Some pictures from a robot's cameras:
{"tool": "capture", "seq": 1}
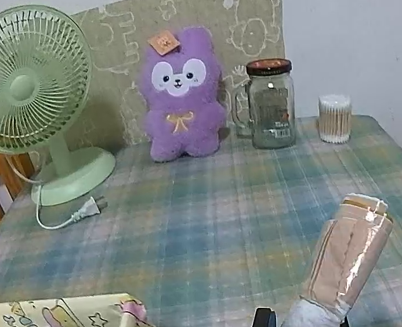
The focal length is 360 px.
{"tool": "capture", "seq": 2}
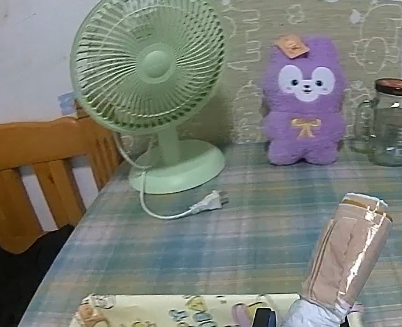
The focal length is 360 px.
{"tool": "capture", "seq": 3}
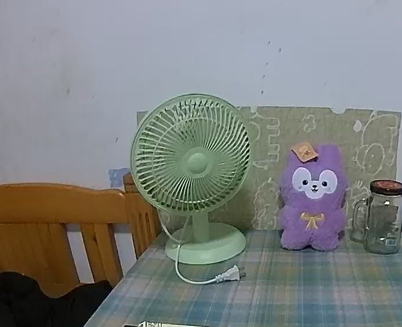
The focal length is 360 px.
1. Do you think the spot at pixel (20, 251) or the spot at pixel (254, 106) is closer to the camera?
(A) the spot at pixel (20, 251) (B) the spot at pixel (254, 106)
(B)
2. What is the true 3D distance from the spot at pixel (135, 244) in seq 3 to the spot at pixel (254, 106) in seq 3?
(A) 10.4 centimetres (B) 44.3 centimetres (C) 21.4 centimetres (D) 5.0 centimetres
(B)
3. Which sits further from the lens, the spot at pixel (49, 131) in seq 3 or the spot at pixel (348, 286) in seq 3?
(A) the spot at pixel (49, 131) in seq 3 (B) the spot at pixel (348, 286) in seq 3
(A)
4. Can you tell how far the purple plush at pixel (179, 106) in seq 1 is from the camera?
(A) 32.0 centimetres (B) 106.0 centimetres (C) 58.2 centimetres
(C)
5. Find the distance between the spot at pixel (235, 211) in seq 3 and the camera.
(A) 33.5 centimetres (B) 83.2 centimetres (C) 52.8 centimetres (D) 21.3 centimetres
(B)
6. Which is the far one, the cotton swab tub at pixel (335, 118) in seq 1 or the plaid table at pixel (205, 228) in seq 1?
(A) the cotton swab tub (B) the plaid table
(A)
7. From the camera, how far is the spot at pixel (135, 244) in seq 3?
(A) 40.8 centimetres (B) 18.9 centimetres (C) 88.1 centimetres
(C)
